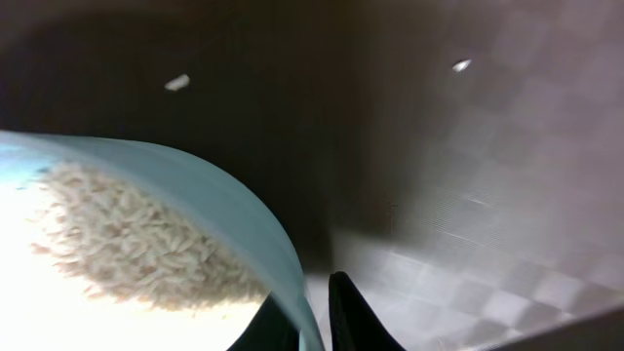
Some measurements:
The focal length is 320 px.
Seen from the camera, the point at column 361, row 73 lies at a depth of 3 inches.
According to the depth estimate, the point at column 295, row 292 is 3 inches from the camera.
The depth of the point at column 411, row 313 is 4 inches.
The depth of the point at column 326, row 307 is 4 inches.
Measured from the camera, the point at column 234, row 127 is 4 inches away.
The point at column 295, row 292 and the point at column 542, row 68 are 4 inches apart.
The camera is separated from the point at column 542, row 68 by 3 inches.
